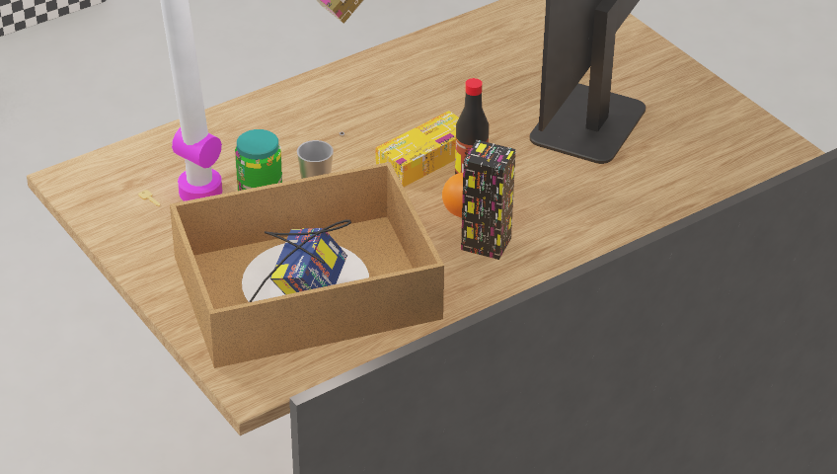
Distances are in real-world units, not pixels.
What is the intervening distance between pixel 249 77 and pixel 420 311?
7.128 ft

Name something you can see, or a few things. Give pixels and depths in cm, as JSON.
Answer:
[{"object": "box", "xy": [306, 266], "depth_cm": 319.9}]

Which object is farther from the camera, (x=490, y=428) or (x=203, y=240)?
(x=203, y=240)

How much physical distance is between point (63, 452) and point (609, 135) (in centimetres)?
141.3

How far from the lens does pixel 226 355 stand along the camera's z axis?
315.9 centimetres

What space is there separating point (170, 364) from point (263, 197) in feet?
3.724

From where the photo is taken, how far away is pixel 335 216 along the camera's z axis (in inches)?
135.31

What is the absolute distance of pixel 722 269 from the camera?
10.683ft

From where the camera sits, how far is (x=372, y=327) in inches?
127.00

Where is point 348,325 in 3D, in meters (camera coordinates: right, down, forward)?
(-0.116, 0.148, 3.206)

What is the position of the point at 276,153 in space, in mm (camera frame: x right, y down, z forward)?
(-254, -150, 3435)

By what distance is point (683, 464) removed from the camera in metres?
3.536

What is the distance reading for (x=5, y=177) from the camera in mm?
4928

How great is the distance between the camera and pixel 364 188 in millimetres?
3418

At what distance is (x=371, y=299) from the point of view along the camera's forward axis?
10.453 ft

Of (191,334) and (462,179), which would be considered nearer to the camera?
(191,334)

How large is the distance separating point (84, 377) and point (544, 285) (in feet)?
5.477

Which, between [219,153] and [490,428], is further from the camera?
[219,153]
